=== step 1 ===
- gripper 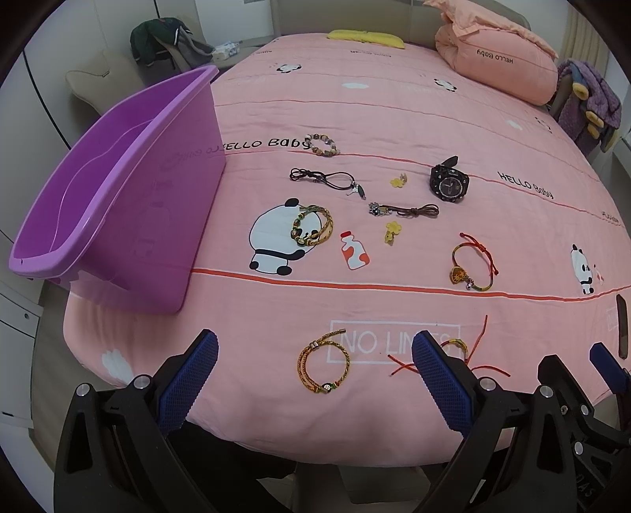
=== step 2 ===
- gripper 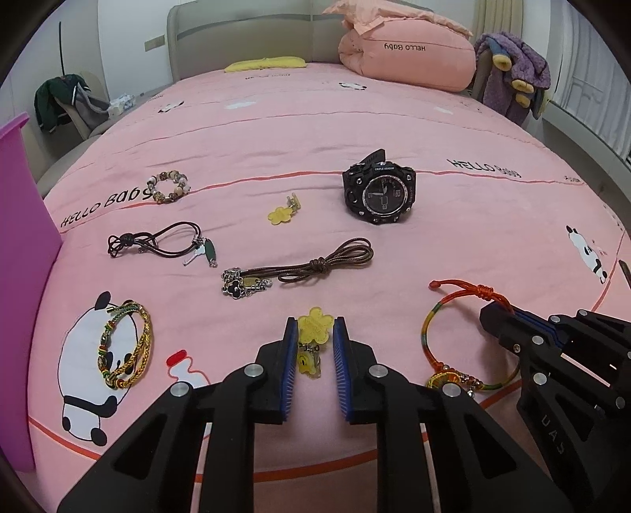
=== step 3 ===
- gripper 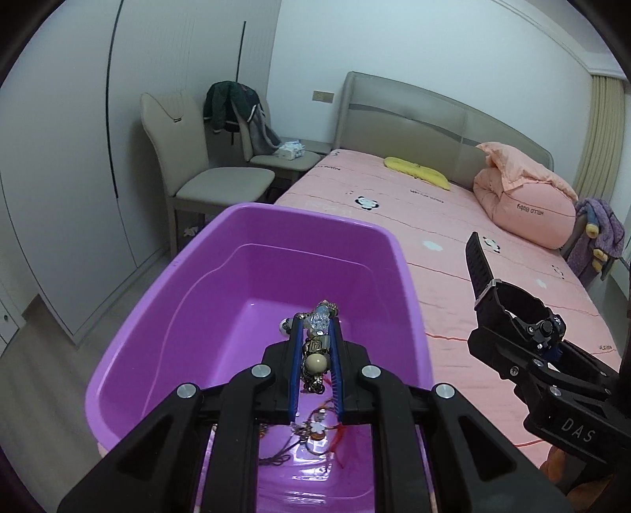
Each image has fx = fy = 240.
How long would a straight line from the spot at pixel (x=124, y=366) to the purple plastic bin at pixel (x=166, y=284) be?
8.8 centimeters
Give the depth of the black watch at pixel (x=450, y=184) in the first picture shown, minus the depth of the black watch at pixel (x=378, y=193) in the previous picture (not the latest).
13.1 centimeters
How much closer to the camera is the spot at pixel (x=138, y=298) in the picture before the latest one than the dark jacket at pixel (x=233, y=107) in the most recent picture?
92.4 centimeters
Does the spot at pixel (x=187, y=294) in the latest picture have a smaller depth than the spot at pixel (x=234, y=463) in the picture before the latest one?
Nope
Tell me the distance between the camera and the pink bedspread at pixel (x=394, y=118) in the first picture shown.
45.9 centimeters
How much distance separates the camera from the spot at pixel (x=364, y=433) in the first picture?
19.6 centimeters
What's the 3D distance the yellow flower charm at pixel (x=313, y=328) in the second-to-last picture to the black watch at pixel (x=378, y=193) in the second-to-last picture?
12.6 centimeters
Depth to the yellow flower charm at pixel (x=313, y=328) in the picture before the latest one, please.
11.9 centimeters
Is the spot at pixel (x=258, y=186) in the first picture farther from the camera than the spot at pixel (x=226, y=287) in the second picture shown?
Yep
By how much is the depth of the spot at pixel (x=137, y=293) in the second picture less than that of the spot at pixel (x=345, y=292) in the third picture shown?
25.8 centimeters
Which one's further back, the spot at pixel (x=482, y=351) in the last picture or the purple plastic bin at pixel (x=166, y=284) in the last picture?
The purple plastic bin at pixel (x=166, y=284) in the last picture
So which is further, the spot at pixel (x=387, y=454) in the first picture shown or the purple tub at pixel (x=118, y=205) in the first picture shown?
The spot at pixel (x=387, y=454) in the first picture shown
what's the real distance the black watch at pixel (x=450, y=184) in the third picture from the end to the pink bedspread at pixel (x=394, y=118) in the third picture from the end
25.2 centimeters
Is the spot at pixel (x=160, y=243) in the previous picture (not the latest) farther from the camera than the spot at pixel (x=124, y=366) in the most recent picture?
Yep
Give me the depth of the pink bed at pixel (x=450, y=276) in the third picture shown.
60.1 centimeters
